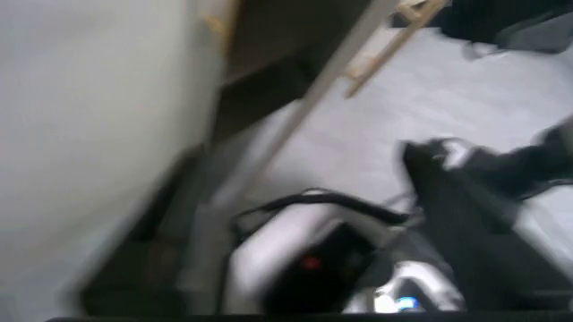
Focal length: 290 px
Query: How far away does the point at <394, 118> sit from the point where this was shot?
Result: approx. 117.5 cm
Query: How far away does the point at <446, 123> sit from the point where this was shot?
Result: approx. 129.0 cm
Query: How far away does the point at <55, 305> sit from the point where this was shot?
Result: approx. 59.5 cm
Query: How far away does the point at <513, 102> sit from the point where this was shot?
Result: approx. 155.8 cm
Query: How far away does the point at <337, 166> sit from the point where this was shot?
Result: approx. 100.2 cm
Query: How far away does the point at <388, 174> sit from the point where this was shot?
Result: approx. 106.9 cm
